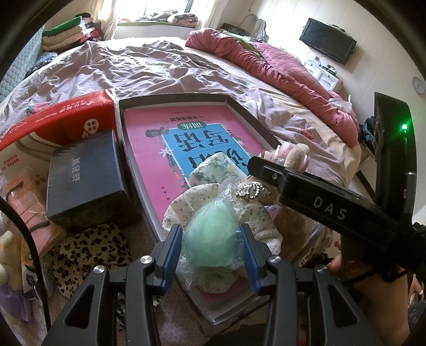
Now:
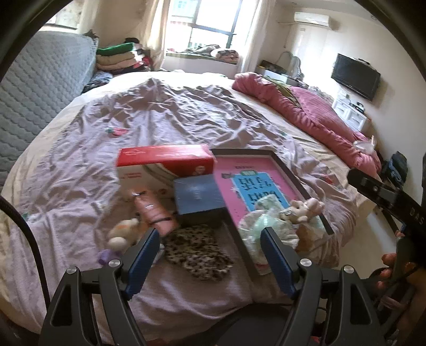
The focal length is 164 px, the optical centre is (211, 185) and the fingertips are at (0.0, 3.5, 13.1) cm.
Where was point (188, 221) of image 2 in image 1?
[73, 223]
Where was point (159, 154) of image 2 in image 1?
[41, 118]
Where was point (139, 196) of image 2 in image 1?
[15, 192]
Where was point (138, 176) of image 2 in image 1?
[16, 160]
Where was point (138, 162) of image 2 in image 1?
[13, 139]
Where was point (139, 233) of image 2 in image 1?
[19, 253]
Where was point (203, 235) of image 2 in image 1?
[101, 246]
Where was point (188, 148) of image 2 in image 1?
[81, 98]
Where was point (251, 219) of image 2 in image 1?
[188, 203]
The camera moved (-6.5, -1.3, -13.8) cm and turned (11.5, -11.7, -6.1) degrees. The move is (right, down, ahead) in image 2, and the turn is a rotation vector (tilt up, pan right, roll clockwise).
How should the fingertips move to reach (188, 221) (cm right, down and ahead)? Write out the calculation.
Same point in image 1: (73, 223)
Lens distortion: too large to triangulate
Estimated depth: about 25.0 cm
Right of the camera = (x - centre x) * depth / focal length = (188 - 211) * 25.0 / 164 = -3.5 cm
Down from the camera = (y - centre y) * depth / focal length = (221 - 185) * 25.0 / 164 = 5.5 cm
From the fingertips = (right, down, depth) - fingertips = (-3.5, 5.5, 25.0) - (0.0, 3.5, 13.1) = (-3.5, 2.0, 11.9) cm
Between the fingers? no
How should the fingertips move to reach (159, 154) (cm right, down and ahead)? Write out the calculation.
Same point in image 1: (41, 118)
Lens distortion: too large to triangulate
Estimated depth: about 27.8 cm
Right of the camera: about -9.2 cm
Down from the camera: about -5.7 cm
From the fingertips = (right, down, depth) - fingertips = (-9.2, -5.7, 27.8) - (0.0, 3.5, 13.1) = (-9.2, -9.2, 14.7) cm
Between the fingers? no
